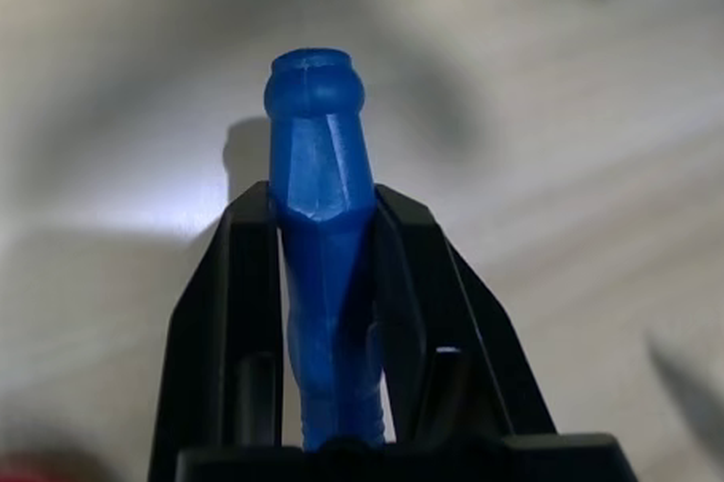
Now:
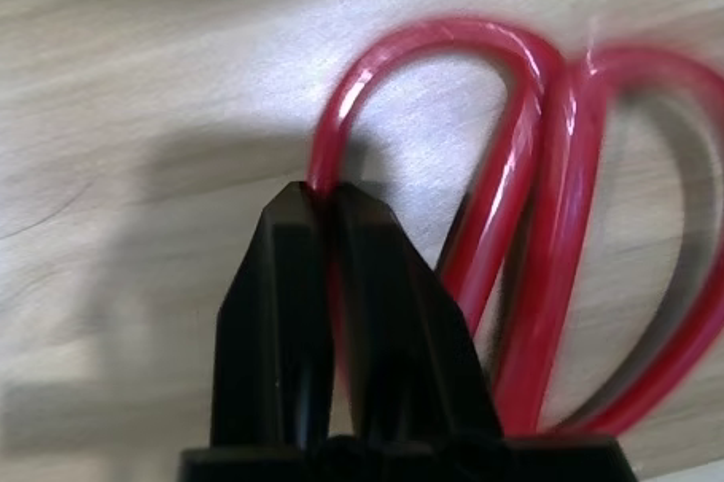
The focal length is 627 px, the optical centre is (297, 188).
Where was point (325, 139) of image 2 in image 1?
out of view
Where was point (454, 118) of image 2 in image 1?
out of view
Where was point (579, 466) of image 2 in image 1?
on the gripper
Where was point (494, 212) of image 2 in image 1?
out of view
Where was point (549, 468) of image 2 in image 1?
on the gripper
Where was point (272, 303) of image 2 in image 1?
on the gripper
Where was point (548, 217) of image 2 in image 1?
out of view
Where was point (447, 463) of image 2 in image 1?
on the gripper
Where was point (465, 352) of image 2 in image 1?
on the gripper
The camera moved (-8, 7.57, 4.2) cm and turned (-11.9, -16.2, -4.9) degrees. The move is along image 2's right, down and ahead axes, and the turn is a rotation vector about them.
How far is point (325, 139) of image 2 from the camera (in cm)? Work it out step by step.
Match in image 1: out of view, so can't triangulate
Estimated depth ≈ 14.3 cm
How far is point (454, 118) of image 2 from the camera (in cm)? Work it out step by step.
Match in image 1: out of view, so can't triangulate
Estimated depth ≈ 13.8 cm
